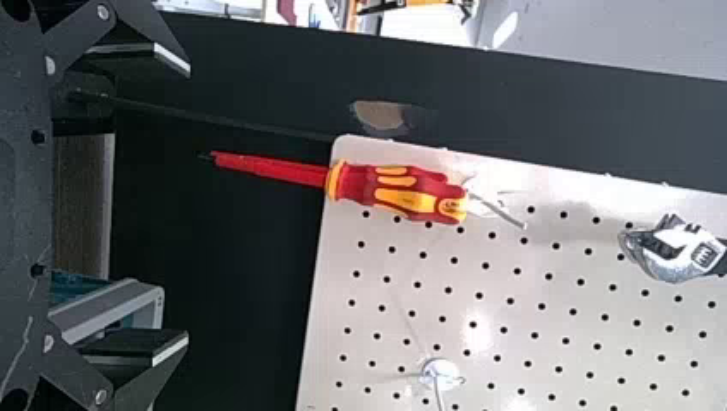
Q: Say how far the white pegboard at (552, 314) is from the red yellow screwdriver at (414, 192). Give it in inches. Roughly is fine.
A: 8 inches
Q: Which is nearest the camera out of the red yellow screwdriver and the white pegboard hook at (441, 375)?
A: The red yellow screwdriver
